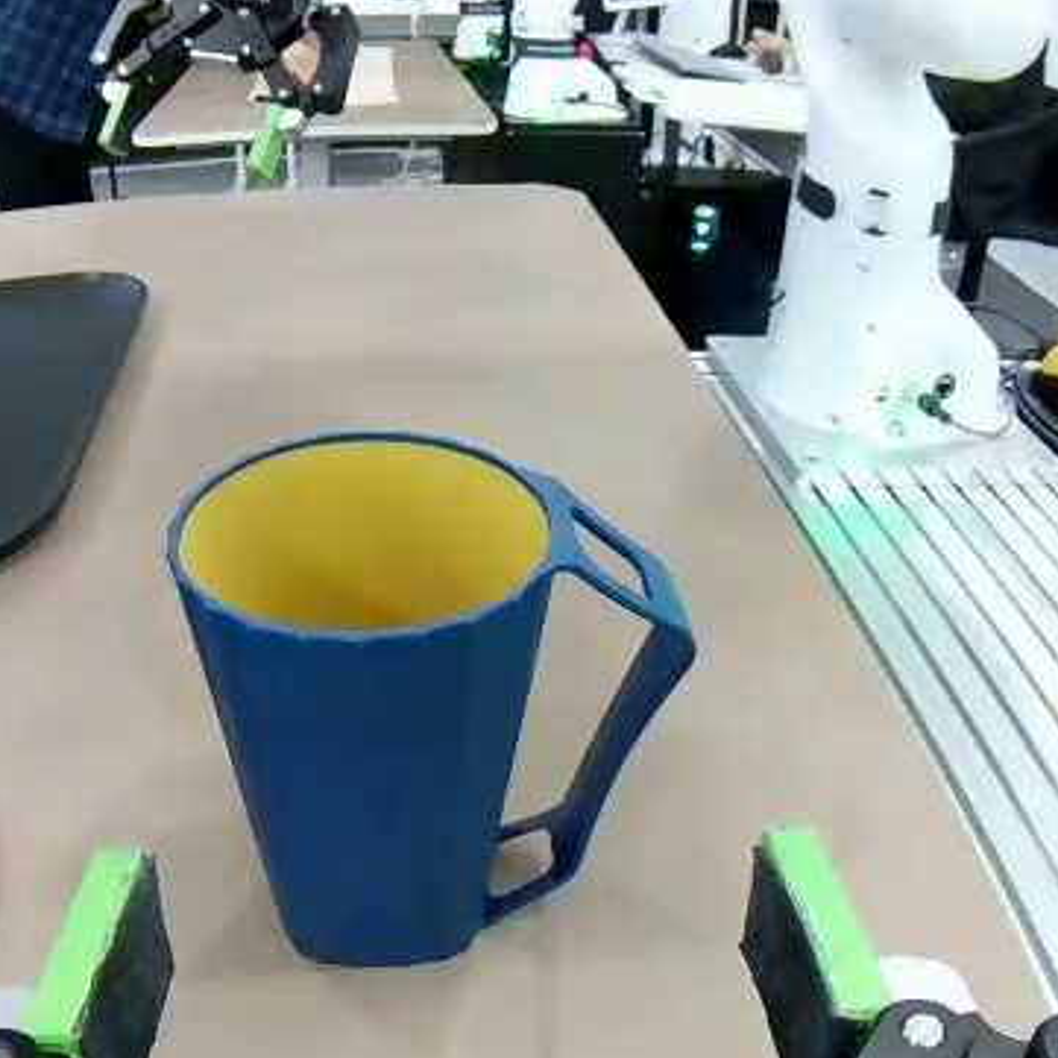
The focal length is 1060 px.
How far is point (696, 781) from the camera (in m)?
0.311
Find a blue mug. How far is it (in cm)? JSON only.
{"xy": [361, 575], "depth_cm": 25.5}
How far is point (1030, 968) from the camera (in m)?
0.247
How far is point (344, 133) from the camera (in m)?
1.649
